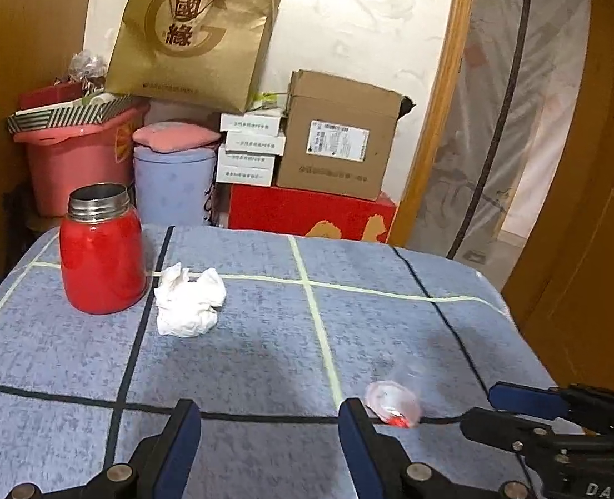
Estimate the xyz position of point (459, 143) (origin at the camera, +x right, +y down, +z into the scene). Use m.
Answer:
(0.593, -0.434, 1.202)

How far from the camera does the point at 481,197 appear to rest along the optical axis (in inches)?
51.90

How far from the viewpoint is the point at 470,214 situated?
1356mm

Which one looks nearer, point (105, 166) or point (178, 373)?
point (178, 373)

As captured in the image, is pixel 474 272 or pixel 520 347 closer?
pixel 520 347

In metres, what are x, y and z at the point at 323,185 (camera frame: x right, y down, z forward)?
(0.039, -0.146, 0.773)

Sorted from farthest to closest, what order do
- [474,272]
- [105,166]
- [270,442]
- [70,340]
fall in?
[105,166], [474,272], [70,340], [270,442]

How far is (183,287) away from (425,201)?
122.4cm

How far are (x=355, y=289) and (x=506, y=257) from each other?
1.43m

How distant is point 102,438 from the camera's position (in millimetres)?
159

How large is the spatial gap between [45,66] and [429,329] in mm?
895

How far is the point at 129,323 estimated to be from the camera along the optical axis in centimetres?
25.5

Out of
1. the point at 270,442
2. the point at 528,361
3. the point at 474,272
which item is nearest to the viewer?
the point at 270,442

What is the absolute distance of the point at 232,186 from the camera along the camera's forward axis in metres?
0.74

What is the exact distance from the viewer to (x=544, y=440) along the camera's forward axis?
4.48 inches

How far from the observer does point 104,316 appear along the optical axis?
0.25 meters

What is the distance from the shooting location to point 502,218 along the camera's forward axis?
1.37 metres

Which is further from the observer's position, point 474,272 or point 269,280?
point 474,272

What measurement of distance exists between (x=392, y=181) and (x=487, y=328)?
66.9 centimetres

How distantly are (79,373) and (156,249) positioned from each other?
0.19 m

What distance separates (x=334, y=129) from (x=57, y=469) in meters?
0.73

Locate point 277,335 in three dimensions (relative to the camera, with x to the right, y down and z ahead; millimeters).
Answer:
(-25, 73, 284)

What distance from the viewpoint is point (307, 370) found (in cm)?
25.5
